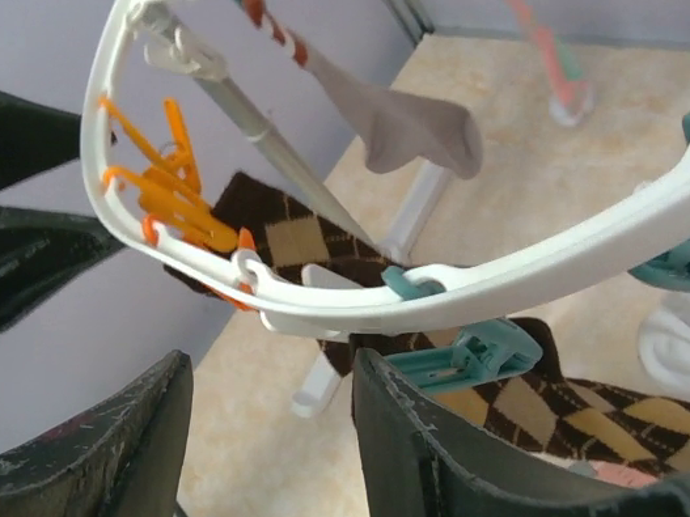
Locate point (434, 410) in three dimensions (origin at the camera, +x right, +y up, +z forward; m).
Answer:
(0.016, -0.027, 0.102)

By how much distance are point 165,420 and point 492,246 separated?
53.4 cm

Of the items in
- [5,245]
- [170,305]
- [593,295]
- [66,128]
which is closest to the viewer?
[5,245]

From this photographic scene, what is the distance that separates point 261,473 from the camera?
0.62m

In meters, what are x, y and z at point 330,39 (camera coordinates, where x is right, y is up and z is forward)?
(-0.022, 0.297, 0.783)

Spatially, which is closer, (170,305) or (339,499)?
(339,499)

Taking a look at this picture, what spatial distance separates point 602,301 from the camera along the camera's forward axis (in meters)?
0.52

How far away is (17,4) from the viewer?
21.16 inches

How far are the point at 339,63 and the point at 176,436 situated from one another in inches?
29.89

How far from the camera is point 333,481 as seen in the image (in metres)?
0.57

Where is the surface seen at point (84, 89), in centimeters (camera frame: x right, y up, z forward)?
(-28.7, 18.6, 60.3)

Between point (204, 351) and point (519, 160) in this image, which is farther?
point (204, 351)

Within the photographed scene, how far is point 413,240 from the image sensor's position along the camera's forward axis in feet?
2.17

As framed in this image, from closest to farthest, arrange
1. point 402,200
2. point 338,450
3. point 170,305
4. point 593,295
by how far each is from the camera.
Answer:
point 593,295
point 338,450
point 402,200
point 170,305

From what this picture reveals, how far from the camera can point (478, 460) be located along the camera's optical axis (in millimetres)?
79

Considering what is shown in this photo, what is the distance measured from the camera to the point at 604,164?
58.3 centimetres

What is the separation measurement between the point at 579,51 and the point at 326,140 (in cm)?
33.9

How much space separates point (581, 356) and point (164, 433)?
1.539 feet

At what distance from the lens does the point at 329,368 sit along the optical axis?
63.8 cm

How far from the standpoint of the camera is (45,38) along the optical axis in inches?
22.14

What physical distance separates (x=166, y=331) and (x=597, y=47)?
0.64 metres

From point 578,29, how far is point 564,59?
43 millimetres

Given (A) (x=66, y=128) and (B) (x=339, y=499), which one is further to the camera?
(B) (x=339, y=499)
